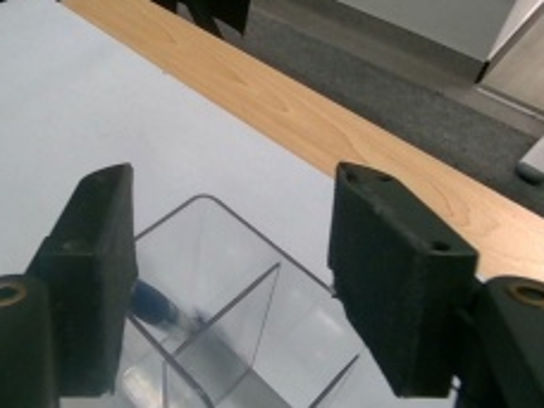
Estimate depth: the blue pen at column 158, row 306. 7.6 inches.
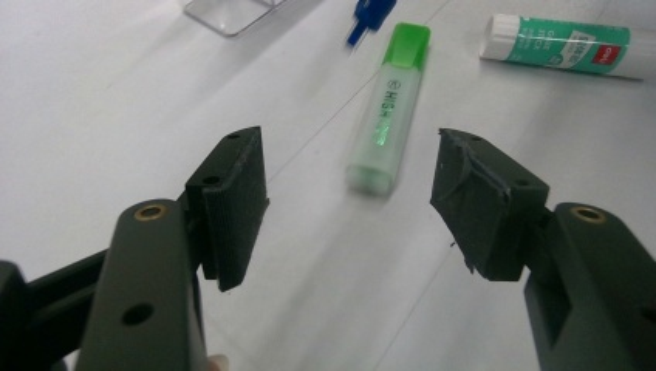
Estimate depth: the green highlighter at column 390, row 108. 7.0 inches.
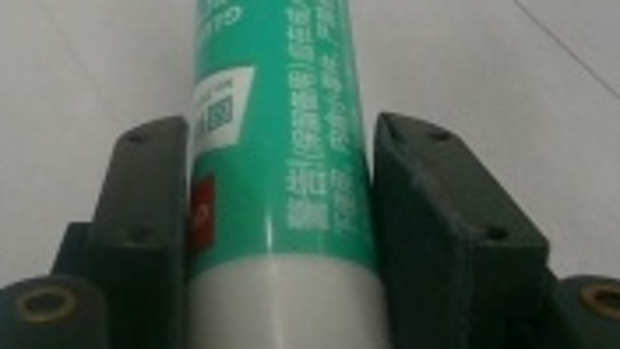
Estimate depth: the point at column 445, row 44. 7.1 inches.
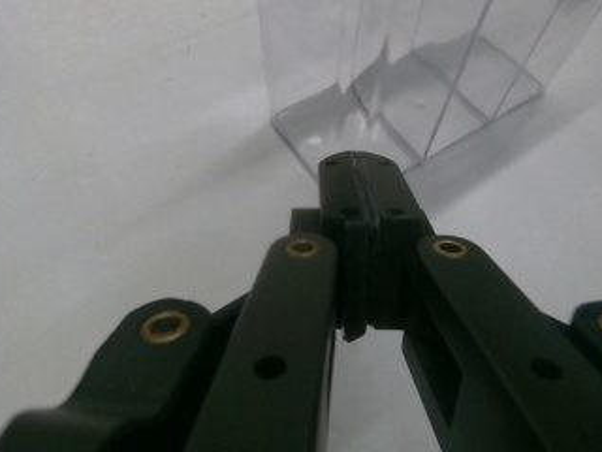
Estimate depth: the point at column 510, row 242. 6.0 inches.
